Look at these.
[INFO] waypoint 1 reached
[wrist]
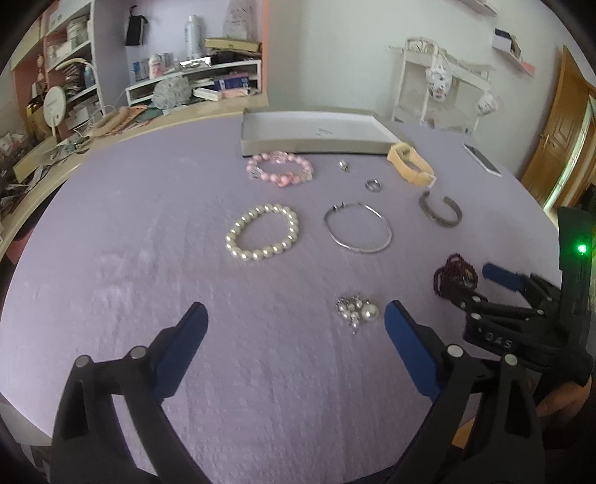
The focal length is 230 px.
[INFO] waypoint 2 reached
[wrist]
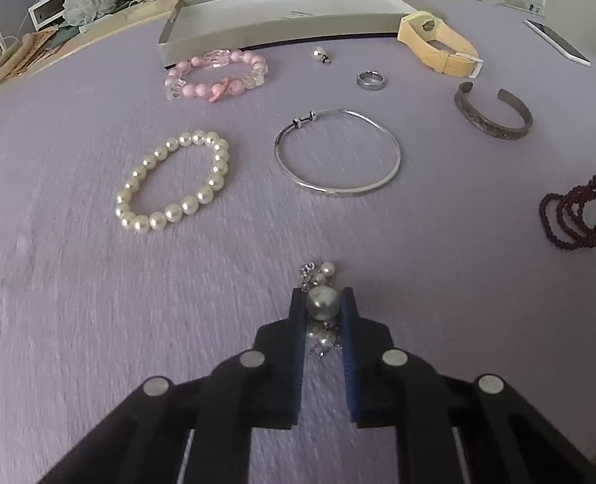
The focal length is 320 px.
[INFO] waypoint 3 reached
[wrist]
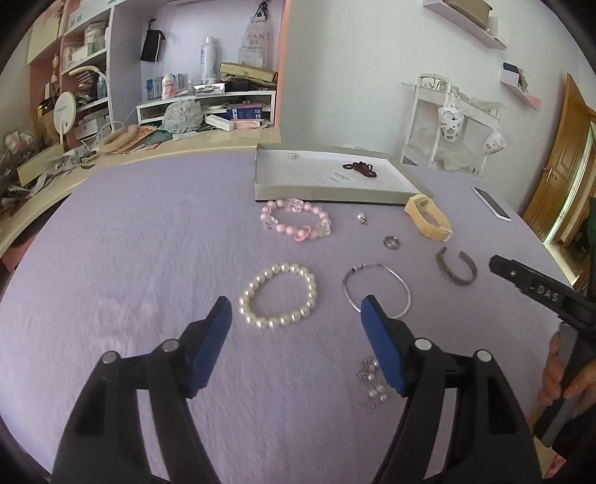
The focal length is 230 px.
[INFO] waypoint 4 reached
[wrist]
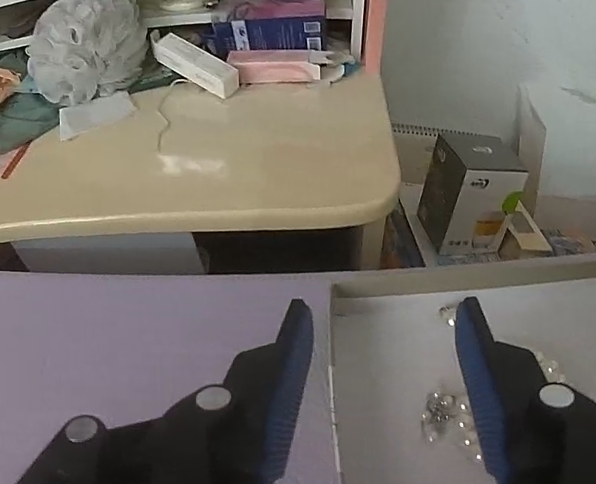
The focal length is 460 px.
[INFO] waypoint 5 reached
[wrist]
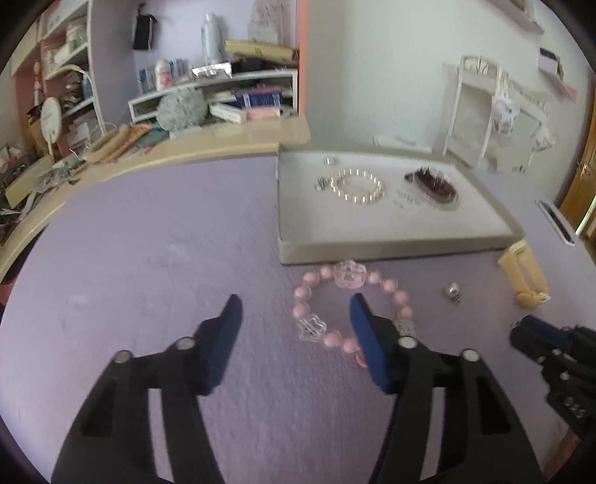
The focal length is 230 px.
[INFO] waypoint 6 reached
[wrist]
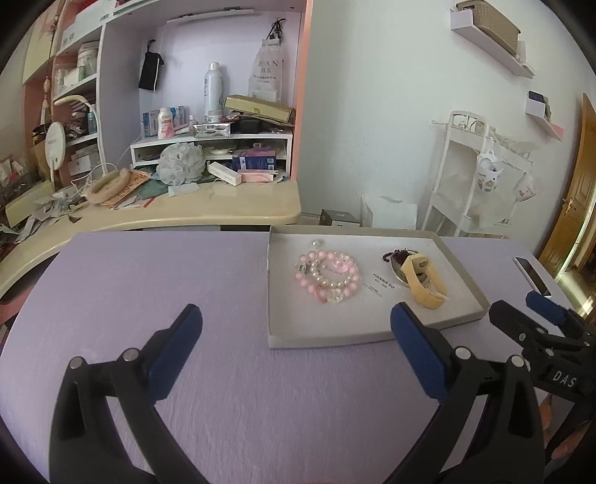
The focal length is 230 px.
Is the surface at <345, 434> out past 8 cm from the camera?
yes
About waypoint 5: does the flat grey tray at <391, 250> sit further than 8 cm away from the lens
yes
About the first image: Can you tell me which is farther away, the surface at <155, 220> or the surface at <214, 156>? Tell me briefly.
Probably the surface at <214, 156>.
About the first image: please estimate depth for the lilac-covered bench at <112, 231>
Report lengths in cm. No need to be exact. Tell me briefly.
About 21 cm from the camera.
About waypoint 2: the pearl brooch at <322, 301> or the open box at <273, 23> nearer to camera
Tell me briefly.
The pearl brooch, I think.
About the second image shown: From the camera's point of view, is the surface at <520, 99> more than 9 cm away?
yes
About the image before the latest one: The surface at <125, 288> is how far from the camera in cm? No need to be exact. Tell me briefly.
16 cm or so.
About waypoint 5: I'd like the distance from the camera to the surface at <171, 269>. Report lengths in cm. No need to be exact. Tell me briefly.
Roughly 17 cm.
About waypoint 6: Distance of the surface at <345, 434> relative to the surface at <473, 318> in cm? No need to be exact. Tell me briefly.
Estimated: 22 cm.
